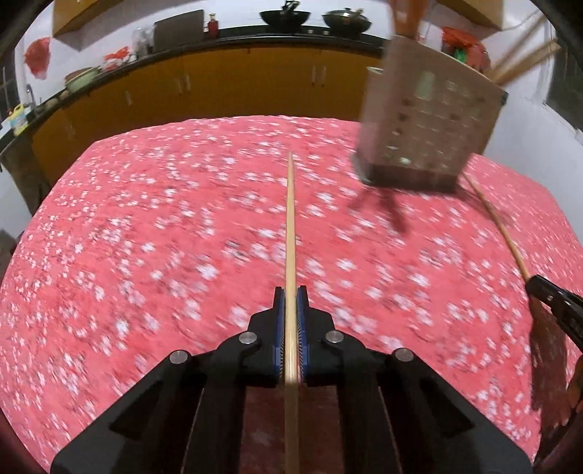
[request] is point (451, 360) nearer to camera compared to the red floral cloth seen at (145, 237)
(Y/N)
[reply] Y
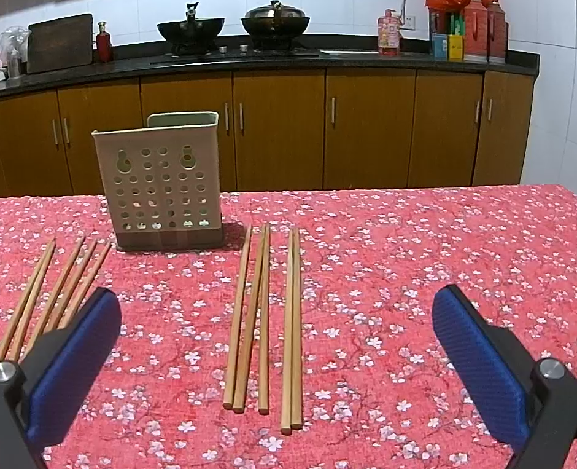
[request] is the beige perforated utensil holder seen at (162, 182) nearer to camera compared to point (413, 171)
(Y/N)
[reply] Y
